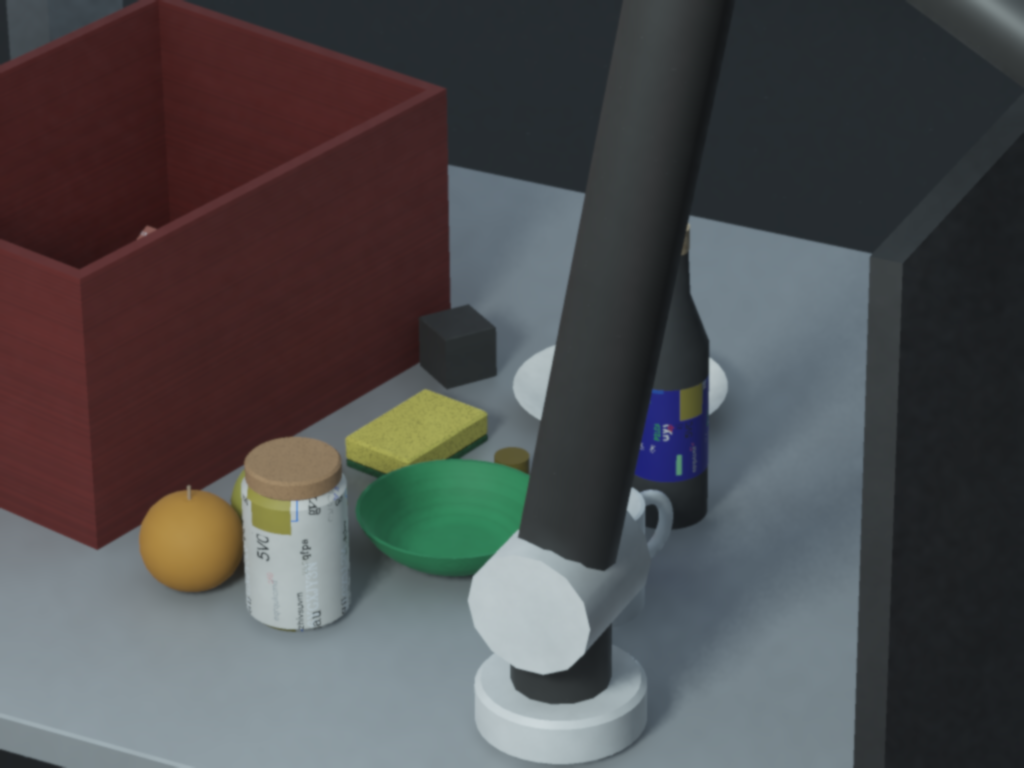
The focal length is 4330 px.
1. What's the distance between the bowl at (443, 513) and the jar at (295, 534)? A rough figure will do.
0.2 m
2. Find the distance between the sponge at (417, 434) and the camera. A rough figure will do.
3.2 m
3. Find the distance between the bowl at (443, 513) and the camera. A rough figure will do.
3.2 m
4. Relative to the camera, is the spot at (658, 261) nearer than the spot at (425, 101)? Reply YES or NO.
YES
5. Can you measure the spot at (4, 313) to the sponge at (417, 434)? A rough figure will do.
0.3 m
